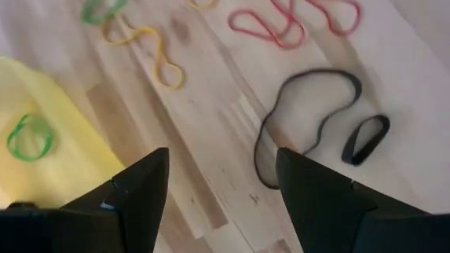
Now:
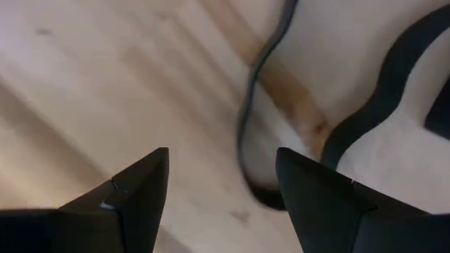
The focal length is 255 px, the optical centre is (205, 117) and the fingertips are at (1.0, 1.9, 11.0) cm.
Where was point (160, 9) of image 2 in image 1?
[231, 97]
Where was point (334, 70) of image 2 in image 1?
[297, 128]
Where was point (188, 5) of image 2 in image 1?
[241, 97]
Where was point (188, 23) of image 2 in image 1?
[241, 104]
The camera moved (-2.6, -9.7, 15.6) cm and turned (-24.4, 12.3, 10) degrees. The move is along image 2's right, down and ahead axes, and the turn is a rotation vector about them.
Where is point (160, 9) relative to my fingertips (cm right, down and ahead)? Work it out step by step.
Same point in image 1: (231, 97)
Lens distortion: small, but there's too little parallax to triangulate reliably
Depth: about 10.3 cm
Right of the camera = (x - centre x) * depth / focal length = (160 - 205) * 10.3 / 255 = -1.8 cm
Down from the camera = (y - centre y) * depth / focal length = (9 - 117) * 10.3 / 255 = -4.4 cm
Offset = (right, down, depth) - fingertips = (-1.8, -4.4, 10.3) - (1.0, 1.9, 11.0) = (-2.8, -6.3, -0.7) cm
Between the fingers? no
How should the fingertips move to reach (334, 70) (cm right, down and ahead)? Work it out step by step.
Same point in image 1: (297, 128)
Lens distortion: small
Without the rotation = (297, 128) rotated by (24.4, -12.3, -10) degrees = (234, 4)
Disparity in x = 234 - 334 = -100 px
Pixels from centre = 234 - 205 = 29 px
Depth = (focal length * move right - pixels from centre * move ahead) / disparity = (255 * (-2.6) - 29 * 15.6) / (-100) = (-663 - 452.4) / (-100) = -1115.4 / (-100) = 11.2 cm
Right of the camera = (x - centre x) * depth / focal length = (334 - 205) * 11.2 / 255 = 5.7 cm
Down from the camera = (y - centre y) * depth / focal length = (70 - 117) * 11.2 / 255 = -2.1 cm
Offset = (right, down, depth) - fingertips = (5.7, -2.1, 11.2) - (1.0, 1.9, 11.0) = (4.7, -4.0, 0.2) cm
Between the fingers? no
